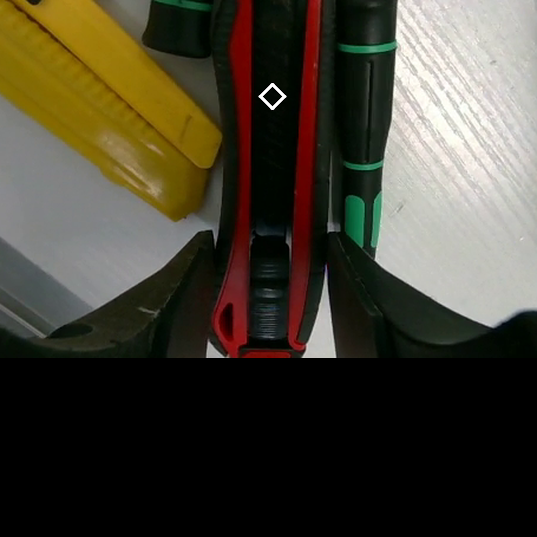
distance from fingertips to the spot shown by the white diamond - 0.049 meters
